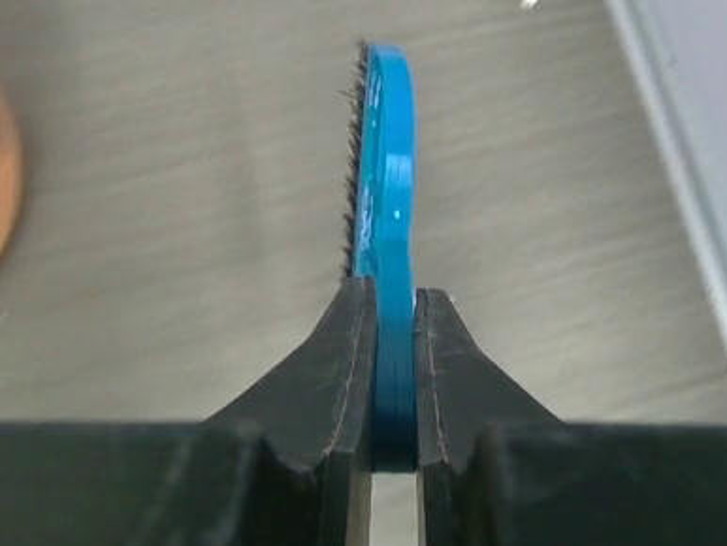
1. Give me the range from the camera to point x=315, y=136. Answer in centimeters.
approximately 46.1 cm
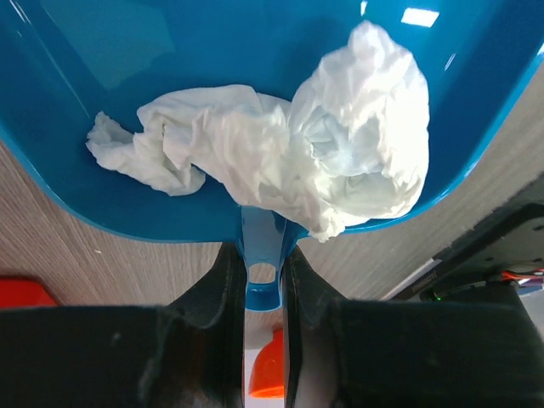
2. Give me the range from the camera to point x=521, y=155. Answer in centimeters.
approximately 14.7 cm
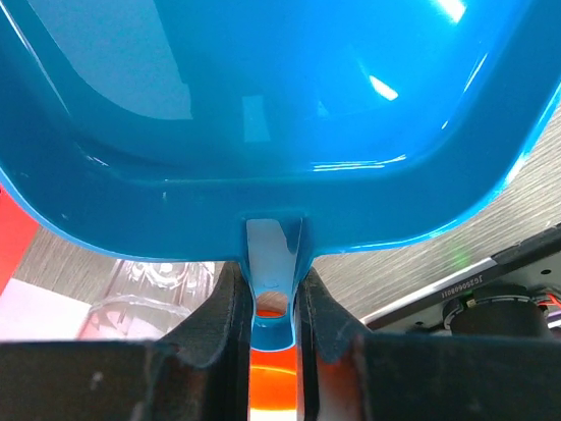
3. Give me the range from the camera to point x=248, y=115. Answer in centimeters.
approximately 10.7 cm
